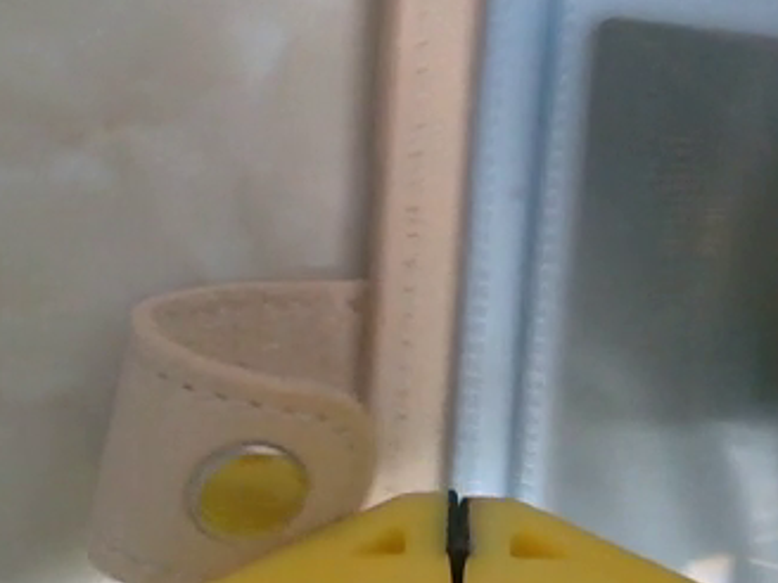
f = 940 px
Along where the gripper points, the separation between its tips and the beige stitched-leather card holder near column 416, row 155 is 2.6 cm.
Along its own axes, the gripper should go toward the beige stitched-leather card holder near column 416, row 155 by 0.5 cm left and 3.2 cm up.
